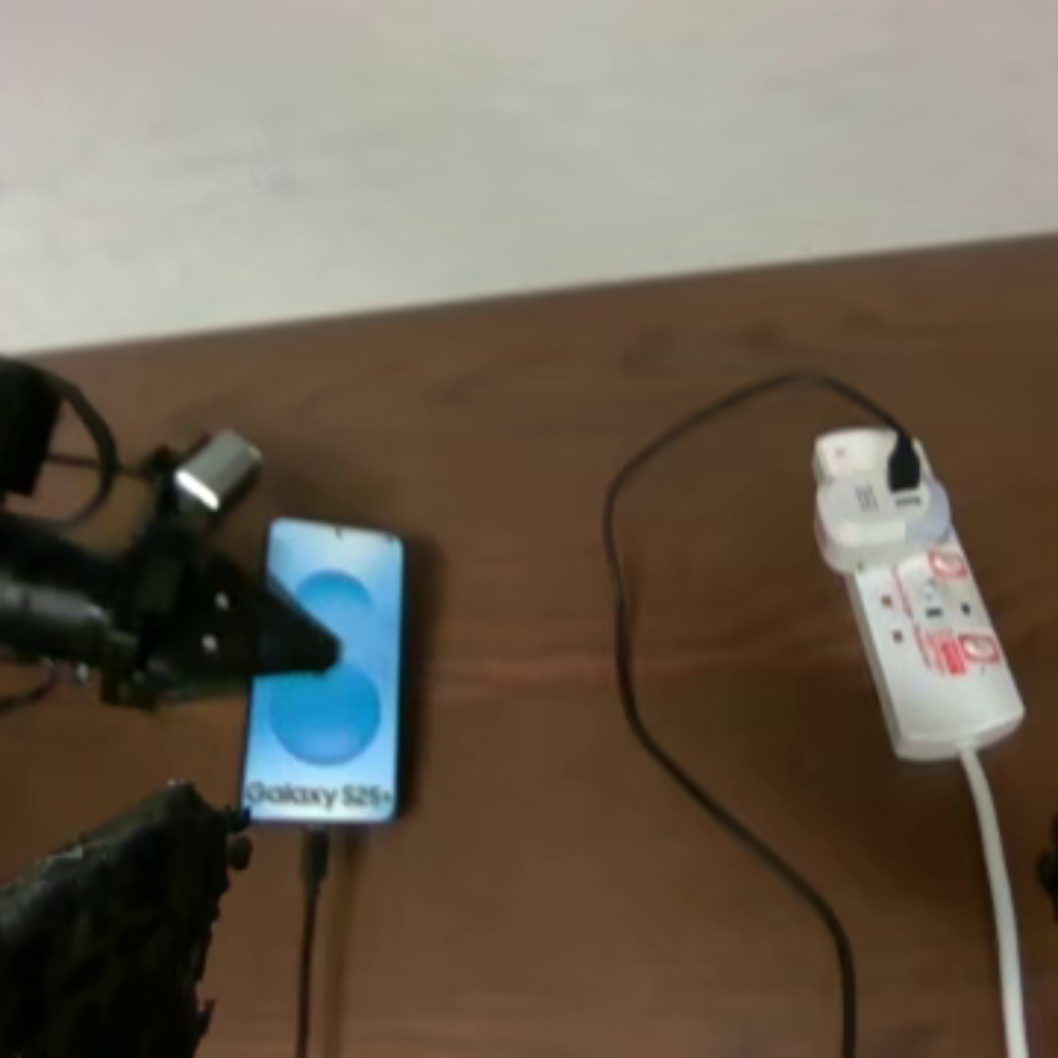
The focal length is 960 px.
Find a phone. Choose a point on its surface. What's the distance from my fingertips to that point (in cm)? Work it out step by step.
Where the fingertips would meet: at (611, 874), depth ~ 9.5 cm
Phone: at (324, 715), depth ~ 47.2 cm
Ahead = object depth - fingertip depth = 47.2 - 9.5 = 37.7 cm
Right of the fingertips ~ -14.3 cm
Down from the fingertips ~ 6.0 cm
Straight-line distance = sqrt(ahead**2 + right**2 + down**2) = sqrt(37.7**2 + (-14.3)**2 + 6.0**2) = 40.8 cm
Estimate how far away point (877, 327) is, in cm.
67.5
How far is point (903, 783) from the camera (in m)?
0.464
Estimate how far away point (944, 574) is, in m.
0.508
